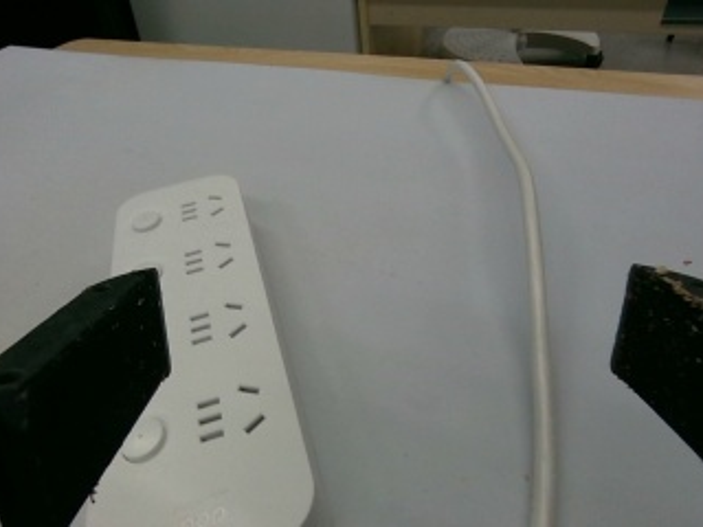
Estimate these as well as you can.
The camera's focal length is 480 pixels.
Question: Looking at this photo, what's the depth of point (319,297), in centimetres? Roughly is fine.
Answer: Roughly 24 cm from the viewpoint.

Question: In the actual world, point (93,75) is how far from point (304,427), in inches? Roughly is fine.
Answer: Around 20 in, point to point.

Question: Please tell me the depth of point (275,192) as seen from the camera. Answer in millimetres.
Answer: I'd estimate 315 mm.

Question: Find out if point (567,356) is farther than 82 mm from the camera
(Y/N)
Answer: Y.

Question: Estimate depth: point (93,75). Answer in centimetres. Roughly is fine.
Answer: It's 51 cm away.

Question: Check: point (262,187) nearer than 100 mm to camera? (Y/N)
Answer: N.

